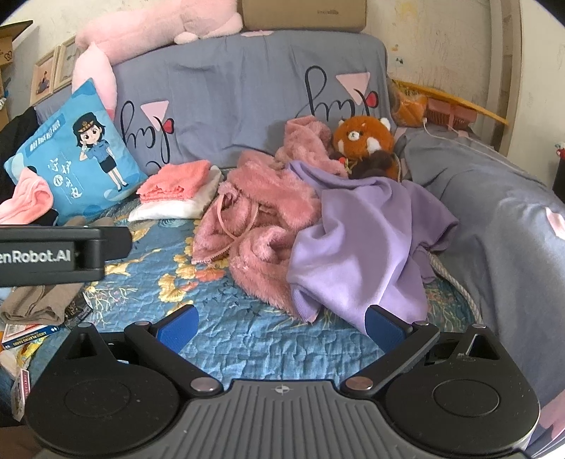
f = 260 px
[request] Of the two, the surface at (x=401, y=78) and the surface at (x=387, y=111), which one is farther back?
[reply] surface at (x=401, y=78)
[request] Which sits closer to the camera, the surface at (x=378, y=151) or the surface at (x=272, y=292), in this frame?
[reply] surface at (x=272, y=292)
[request] Along the viewing direction, how far away is the surface at (x=285, y=194)? (in cm) Roughly is fine. Number only.
[reply] 48
[request] What's the distance from my viewpoint to the surface at (x=413, y=165)? (in cm) Roughly is fine. Number only.
[reply] 54
